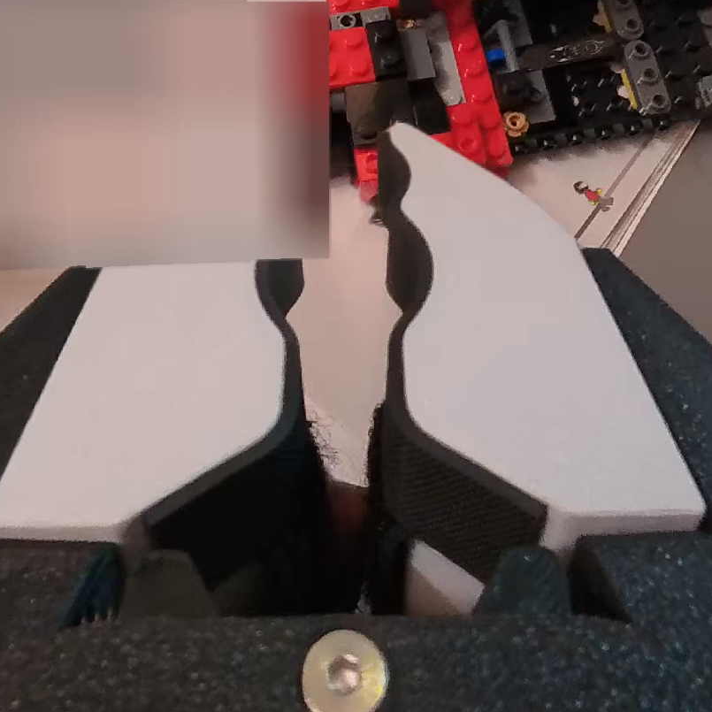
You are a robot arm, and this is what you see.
The vector from the surface at (x=591, y=453) to the partly built lego model located at (x=555, y=59) has a length of 15 cm.
The range from the camera to the partly built lego model located at (x=555, y=59) is 19 cm.
Between the surface at (x=700, y=26) and the surface at (x=669, y=447), the object deeper in the scene is the surface at (x=700, y=26).
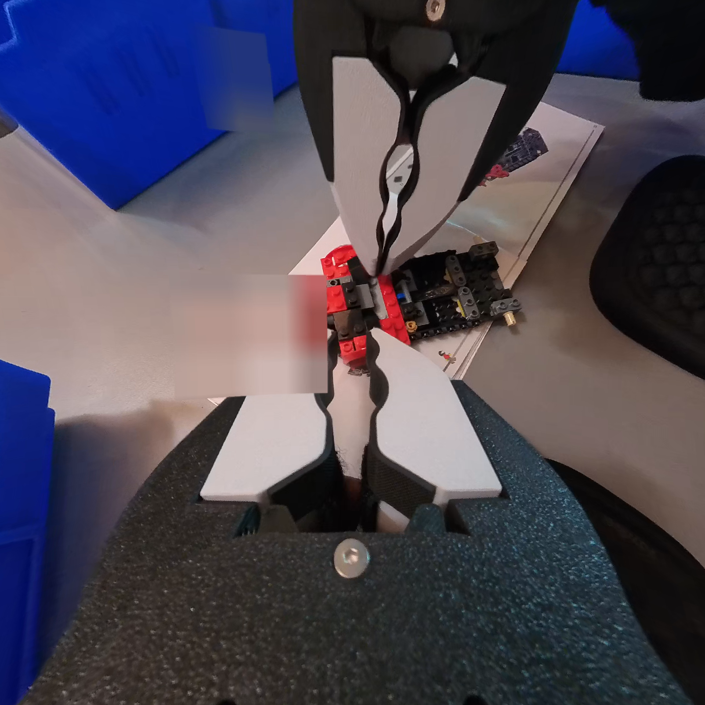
The vector from the instruction sheet located at (x=534, y=198) to the half-built lego model located at (x=419, y=301) has a length of 14 cm.
The range from the camera to the instruction sheet located at (x=534, y=198) is 23 cm.
Between the half-built lego model located at (x=419, y=301) and the surface at (x=28, y=514), the object deeper in the scene is the half-built lego model located at (x=419, y=301).
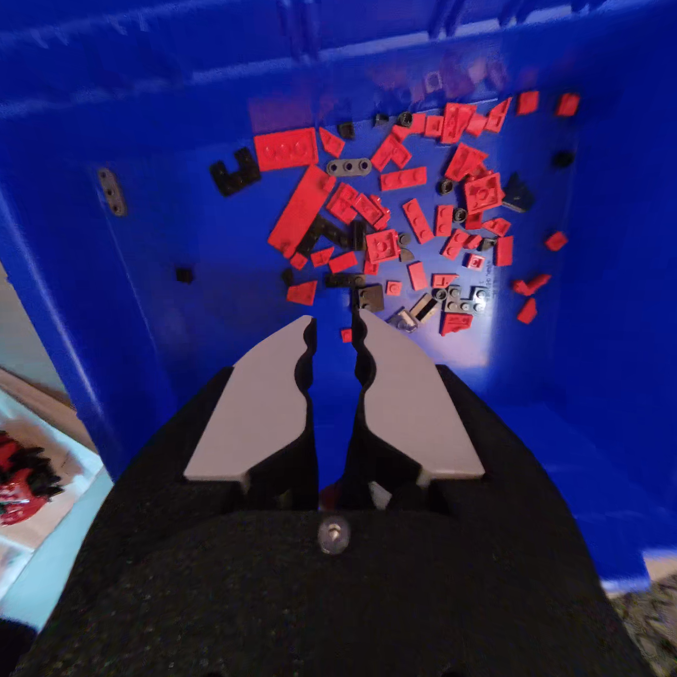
The vector from the long red plate located at (x=302, y=208) to the blue bin located at (x=146, y=128) has a length of 8 cm.
The range from the camera to the small black plate located at (x=370, y=296) is 17 cm.
Between the surface at (x=31, y=6) and the blue bin located at (x=146, y=128), the object deeper in the scene is the blue bin located at (x=146, y=128).
